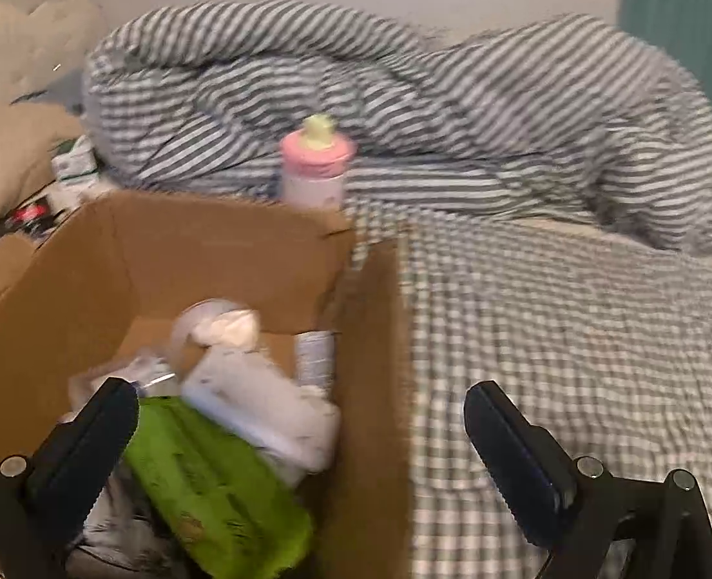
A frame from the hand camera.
(1) depth from camera for the pink sippy cup at <316, 166>
I need it in mm.
Solution: About 423 millimetres.
(2) Which is the far one, the open cardboard box at <120, 265> or the green packet at <218, 498>?
Solution: The open cardboard box.
(3) What's the range from the camera to the white package at <251, 401> (mm)?
Solution: About 246 millimetres.
(4) So which is further, the small can at <318, 356> or the spot at <171, 469>?
Solution: The small can at <318, 356>.
(5) In this picture, how far from the camera is the spot at <419, 372> (mm)?
Solution: About 374 millimetres.
(6) How far is it from the pink sippy cup at <316, 166> over to the green packet at <218, 498> (mm)?
Solution: About 347 millimetres.
(7) If you stretched a string from the spot at <171, 469> straight to the spot at <240, 284>, how long would it be (mm)?
Solution: About 190 millimetres.
